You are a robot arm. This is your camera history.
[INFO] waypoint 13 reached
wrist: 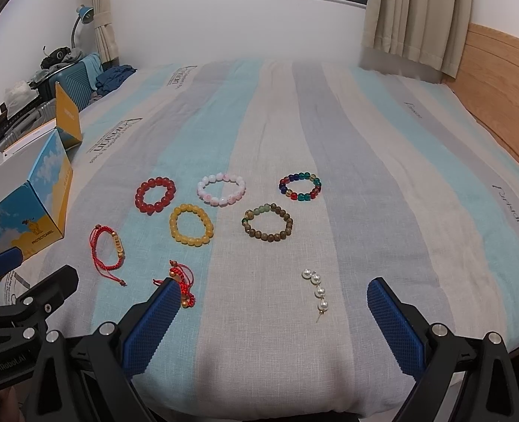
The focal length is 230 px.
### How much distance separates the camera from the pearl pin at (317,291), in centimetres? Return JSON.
{"estimate_cm": 22.7}

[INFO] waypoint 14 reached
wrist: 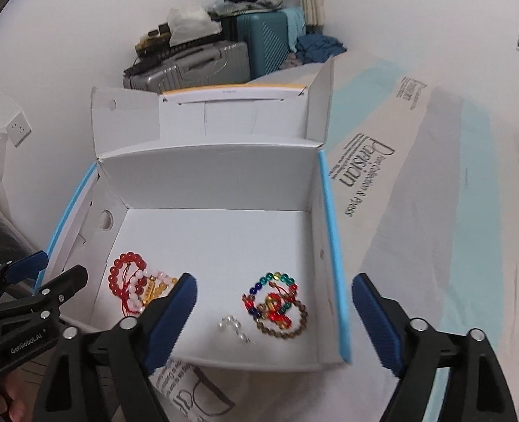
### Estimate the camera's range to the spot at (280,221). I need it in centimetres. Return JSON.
{"estimate_cm": 34.1}

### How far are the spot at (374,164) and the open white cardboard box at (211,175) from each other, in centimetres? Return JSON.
{"estimate_cm": 32.4}

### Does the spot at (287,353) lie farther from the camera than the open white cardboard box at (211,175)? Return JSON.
{"estimate": false}

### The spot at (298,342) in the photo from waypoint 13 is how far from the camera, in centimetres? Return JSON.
{"estimate_cm": 19.1}

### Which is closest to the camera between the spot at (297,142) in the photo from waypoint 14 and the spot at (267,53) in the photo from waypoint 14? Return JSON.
{"estimate": "spot at (297,142) in the photo from waypoint 14"}

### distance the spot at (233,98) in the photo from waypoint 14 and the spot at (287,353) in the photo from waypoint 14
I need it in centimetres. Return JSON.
{"estimate_cm": 47.5}

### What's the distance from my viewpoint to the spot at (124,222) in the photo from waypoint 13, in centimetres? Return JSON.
{"estimate_cm": 29.9}

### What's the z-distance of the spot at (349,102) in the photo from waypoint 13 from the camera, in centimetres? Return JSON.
{"estimate_cm": 67.5}

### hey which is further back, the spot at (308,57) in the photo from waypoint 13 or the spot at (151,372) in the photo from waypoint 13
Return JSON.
{"estimate": "spot at (308,57) in the photo from waypoint 13"}

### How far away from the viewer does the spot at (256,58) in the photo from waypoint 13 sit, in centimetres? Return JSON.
{"estimate_cm": 105.3}

